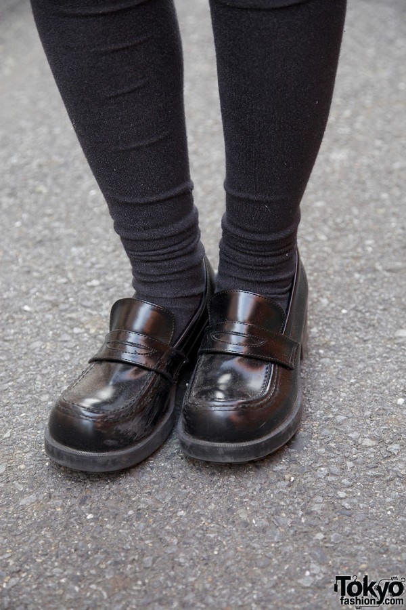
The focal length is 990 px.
A gripper closing on the loafer strap near <250, 343> needs an opening of about 2.6 centimetres.
The camera's distance to the thick rubber sole near <249, 446> comes out to 77.1 centimetres.
The distance from the camera to the loafer strap near <250, 343> is 79.8 centimetres.
In reality, the thick rubber sole near <249, 446> is 9.2 centimetres wide.
The estimated width of the black loafer near <124, 388> is 8.1 centimetres.
